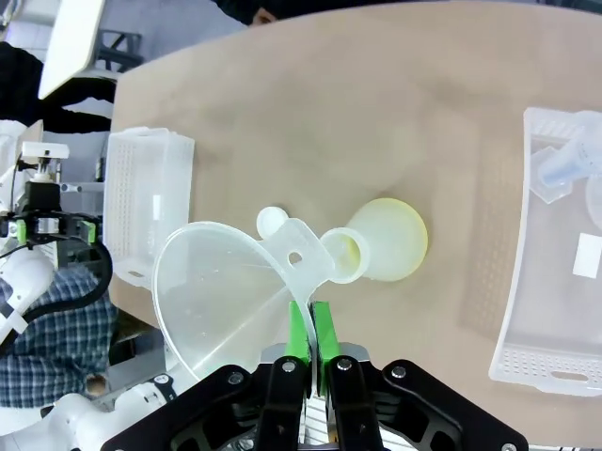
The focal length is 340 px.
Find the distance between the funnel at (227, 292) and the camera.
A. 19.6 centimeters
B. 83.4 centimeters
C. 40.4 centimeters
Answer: A.
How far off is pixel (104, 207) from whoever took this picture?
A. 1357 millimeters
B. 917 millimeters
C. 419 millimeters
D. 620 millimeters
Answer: D.
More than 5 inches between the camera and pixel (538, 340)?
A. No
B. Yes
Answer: B.
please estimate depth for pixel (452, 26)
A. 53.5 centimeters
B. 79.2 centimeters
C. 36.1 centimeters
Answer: C.
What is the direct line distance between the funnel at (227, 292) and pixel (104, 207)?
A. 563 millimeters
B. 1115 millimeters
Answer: A.
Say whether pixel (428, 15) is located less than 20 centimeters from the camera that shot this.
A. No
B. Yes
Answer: A.
